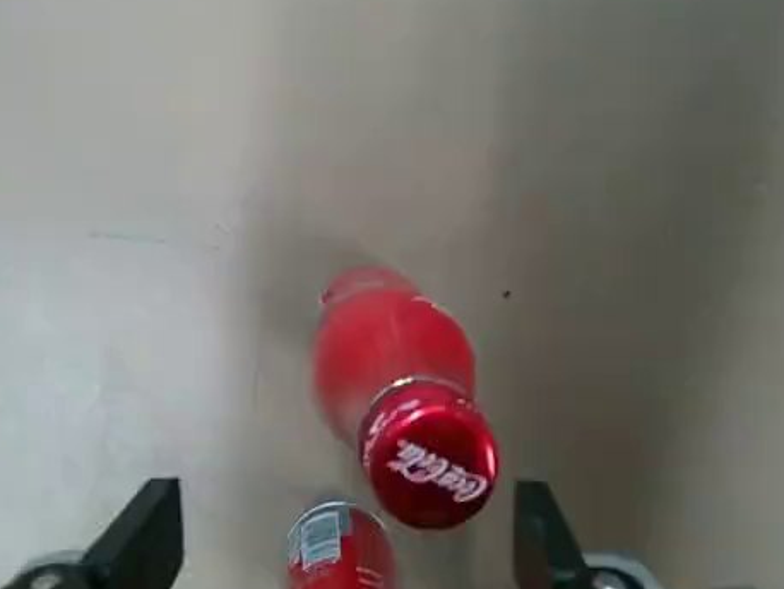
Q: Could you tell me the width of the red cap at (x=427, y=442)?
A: ~27 mm
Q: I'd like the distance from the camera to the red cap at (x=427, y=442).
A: ~137 mm
